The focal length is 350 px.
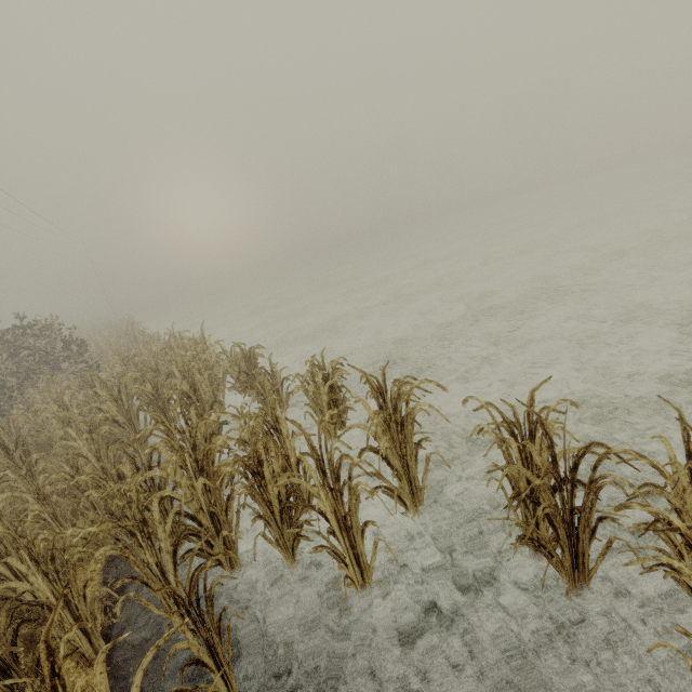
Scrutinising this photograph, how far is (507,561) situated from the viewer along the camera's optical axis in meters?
3.25

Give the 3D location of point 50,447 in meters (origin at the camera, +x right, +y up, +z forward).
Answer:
(-7.34, -2.51, 8.59)

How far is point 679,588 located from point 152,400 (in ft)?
27.2

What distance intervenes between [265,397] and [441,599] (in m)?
4.34

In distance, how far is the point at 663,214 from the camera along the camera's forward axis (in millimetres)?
14688

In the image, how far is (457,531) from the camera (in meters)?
3.70

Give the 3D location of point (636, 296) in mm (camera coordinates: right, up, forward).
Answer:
(6624, 1123, 7895)

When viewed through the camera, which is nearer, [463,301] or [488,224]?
[463,301]

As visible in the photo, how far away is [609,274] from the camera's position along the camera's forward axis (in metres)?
9.78

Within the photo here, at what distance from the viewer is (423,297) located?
1335cm

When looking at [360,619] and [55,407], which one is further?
[55,407]

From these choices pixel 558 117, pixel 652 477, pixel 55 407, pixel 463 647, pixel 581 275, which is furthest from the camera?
pixel 558 117

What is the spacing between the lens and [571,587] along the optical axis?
2689 mm

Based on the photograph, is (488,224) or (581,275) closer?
(581,275)

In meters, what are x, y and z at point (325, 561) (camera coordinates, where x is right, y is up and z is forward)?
(-0.22, -2.35, 3.78)

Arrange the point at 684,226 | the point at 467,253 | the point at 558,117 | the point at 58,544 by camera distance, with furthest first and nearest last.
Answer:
1. the point at 558,117
2. the point at 467,253
3. the point at 684,226
4. the point at 58,544

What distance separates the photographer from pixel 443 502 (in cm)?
411

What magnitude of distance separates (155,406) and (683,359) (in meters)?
9.62

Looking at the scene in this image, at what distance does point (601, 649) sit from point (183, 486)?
3.63 meters

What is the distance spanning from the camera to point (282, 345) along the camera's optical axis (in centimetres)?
1288
